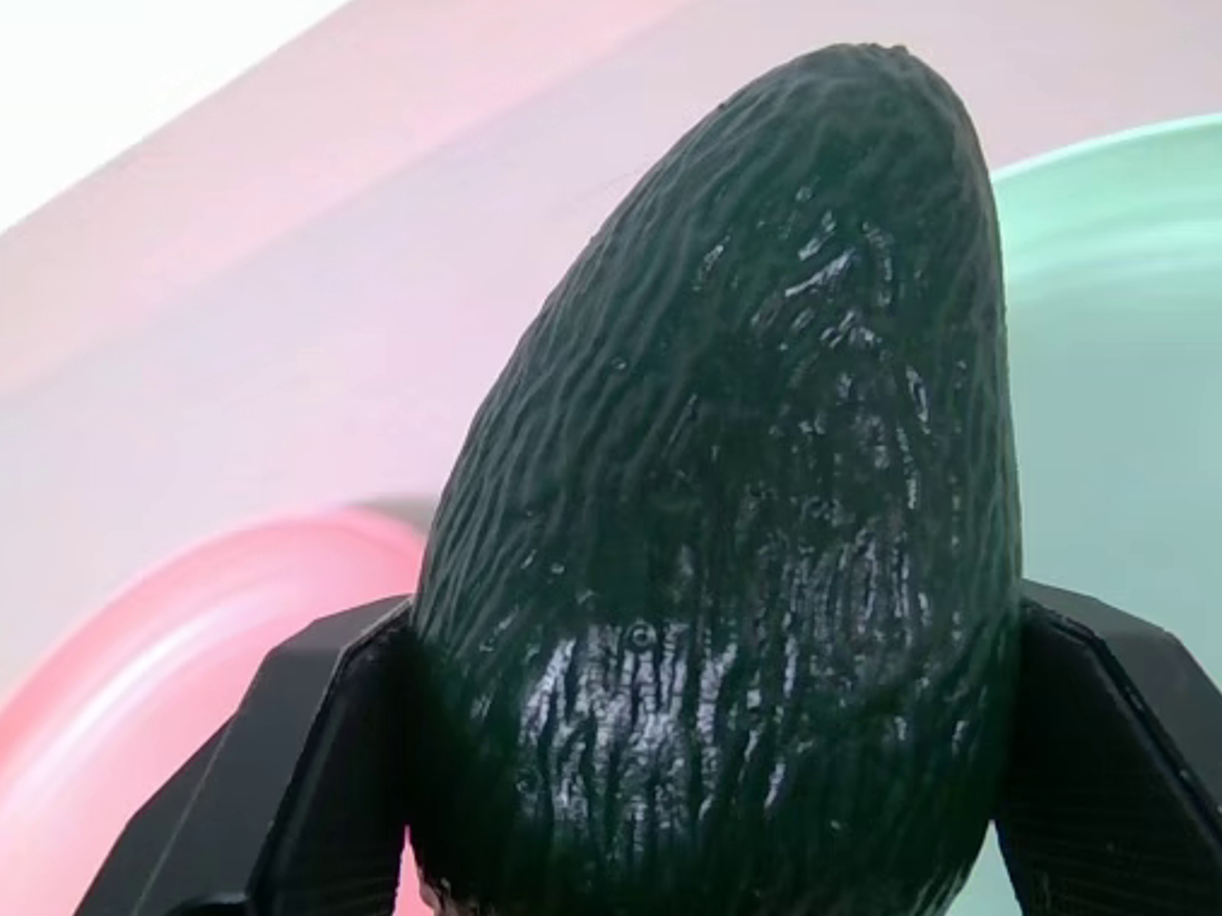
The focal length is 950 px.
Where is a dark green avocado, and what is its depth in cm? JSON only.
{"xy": [714, 611], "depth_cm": 7.1}
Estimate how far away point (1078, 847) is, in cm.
7.4
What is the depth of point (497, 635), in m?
0.075
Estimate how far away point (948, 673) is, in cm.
7.2
